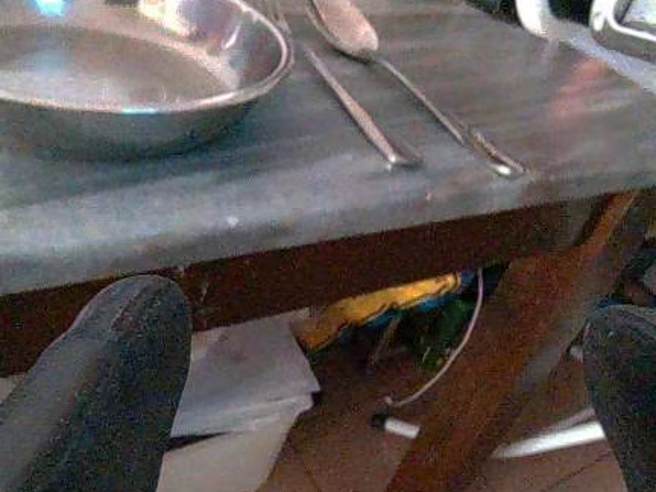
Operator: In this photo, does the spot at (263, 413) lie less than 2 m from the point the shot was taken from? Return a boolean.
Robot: True
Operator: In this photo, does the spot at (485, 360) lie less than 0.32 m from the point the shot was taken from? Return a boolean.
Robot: False
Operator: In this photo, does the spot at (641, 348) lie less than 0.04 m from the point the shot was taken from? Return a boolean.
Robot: False
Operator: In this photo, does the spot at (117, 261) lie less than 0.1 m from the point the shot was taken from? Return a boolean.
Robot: False
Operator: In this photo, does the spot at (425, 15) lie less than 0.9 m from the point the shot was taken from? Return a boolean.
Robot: True
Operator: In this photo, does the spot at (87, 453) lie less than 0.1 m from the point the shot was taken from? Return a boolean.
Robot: True
